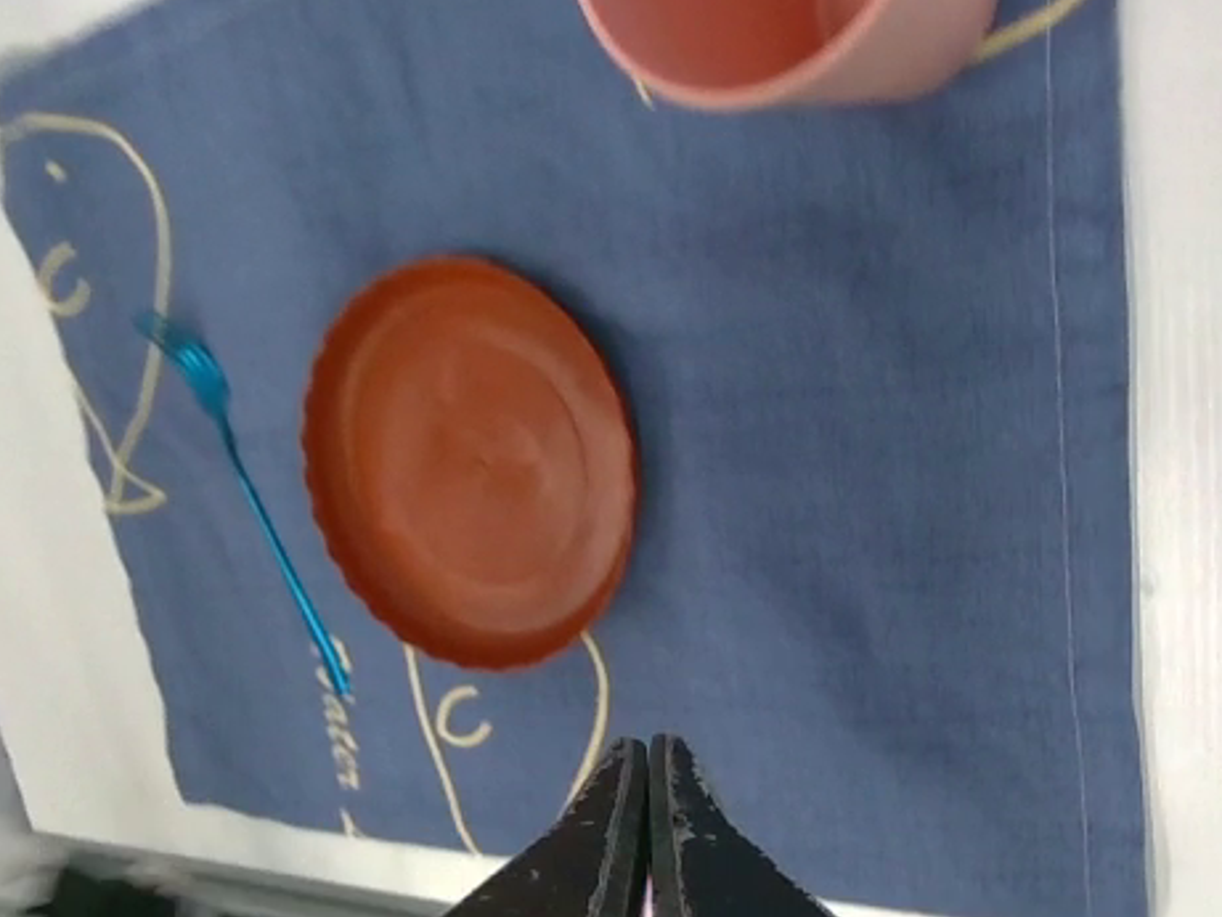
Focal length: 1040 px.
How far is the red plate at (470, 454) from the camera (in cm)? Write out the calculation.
Physical size: about 17.2 cm
Edge pixels: (379, 282), (562, 647)
Size in the image = sqrt((562 - 379)^2 + (647 - 282)^2) = 408 px
Depth = focal length * physical size / size in the image = 1040 * 17.2 / 408 = 43.8 cm
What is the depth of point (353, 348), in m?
0.457
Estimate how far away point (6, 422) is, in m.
0.616
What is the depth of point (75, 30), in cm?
49.6
